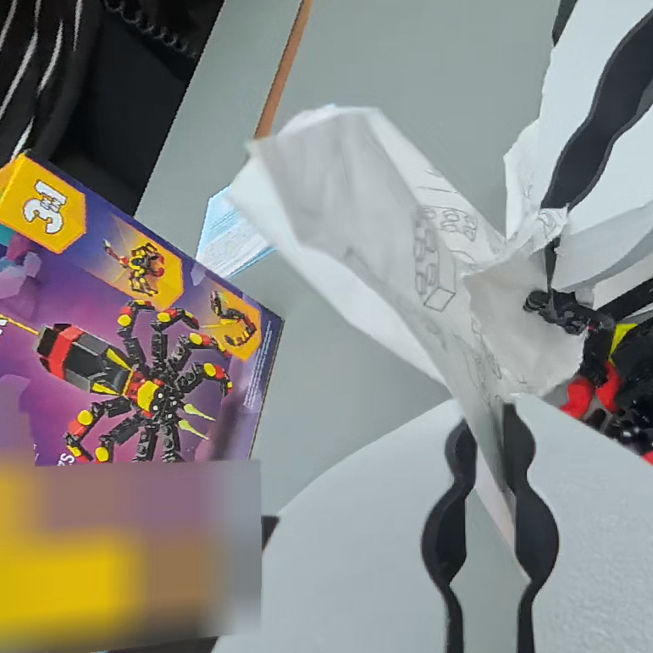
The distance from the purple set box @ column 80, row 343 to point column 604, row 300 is 22.4 centimeters.
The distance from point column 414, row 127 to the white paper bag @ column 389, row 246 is 31.2 centimeters.
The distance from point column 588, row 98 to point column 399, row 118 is 27.9 centimeters.
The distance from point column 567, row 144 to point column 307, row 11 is 52.8 centimeters.
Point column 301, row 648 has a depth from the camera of 7.3 centimeters.
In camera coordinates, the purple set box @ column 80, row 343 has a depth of 33.4 centimeters.
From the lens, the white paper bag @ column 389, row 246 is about 13.5 centimeters away.
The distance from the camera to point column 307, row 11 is 65.7 centimeters.
